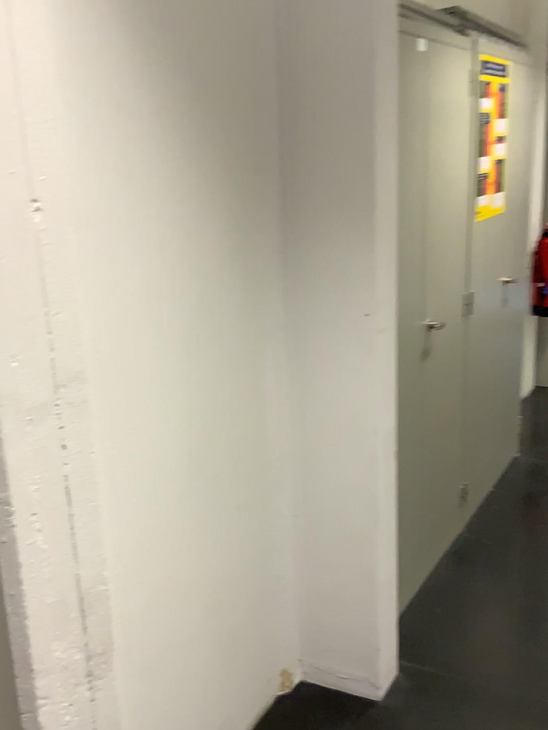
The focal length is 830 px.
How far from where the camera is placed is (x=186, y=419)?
1.91 meters

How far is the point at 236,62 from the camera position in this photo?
1.98m

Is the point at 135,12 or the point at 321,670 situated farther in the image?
the point at 321,670

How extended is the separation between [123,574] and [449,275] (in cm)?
180

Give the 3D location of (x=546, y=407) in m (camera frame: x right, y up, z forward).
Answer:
(1.63, -0.25, 4.97)

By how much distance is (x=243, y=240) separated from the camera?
2071mm

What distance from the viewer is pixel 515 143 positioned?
3883 millimetres

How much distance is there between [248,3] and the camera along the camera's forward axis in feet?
6.54

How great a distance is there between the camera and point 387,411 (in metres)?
2.23

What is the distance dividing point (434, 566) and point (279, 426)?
1.16 metres

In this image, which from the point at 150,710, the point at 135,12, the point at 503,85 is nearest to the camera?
the point at 135,12

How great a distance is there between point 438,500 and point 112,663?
68.1 inches

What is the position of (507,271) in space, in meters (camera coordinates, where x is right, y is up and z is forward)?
(1.10, 0.44, 3.91)

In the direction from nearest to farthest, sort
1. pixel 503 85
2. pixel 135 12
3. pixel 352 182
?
pixel 135 12 → pixel 352 182 → pixel 503 85

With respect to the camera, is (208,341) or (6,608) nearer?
(6,608)

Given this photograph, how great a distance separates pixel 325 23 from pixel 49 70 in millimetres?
833

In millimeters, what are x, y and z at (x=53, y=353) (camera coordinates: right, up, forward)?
(-390, 21, 1458)

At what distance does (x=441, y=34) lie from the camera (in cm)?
277

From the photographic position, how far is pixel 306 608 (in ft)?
7.99

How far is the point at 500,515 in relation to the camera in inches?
140

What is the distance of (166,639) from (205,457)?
1.43ft

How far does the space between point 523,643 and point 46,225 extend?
6.64 ft
